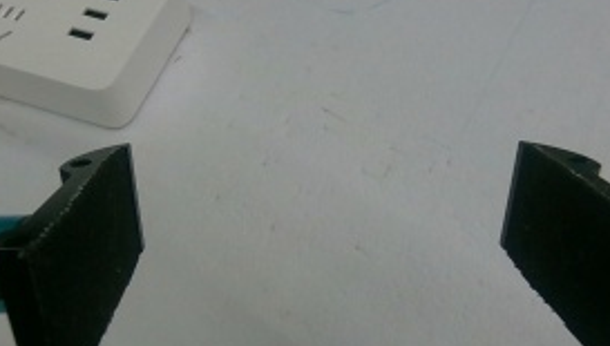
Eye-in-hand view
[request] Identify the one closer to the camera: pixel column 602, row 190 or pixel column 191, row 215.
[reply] pixel column 602, row 190
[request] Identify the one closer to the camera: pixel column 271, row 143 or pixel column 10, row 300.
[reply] pixel column 10, row 300
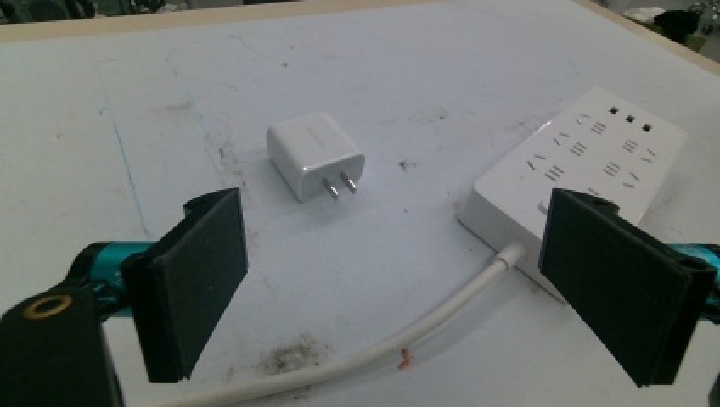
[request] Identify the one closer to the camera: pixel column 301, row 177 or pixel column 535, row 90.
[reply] pixel column 301, row 177
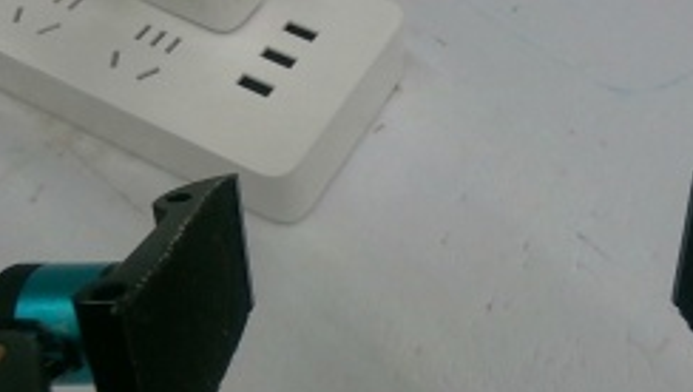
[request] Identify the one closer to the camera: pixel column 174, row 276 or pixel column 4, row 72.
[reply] pixel column 174, row 276
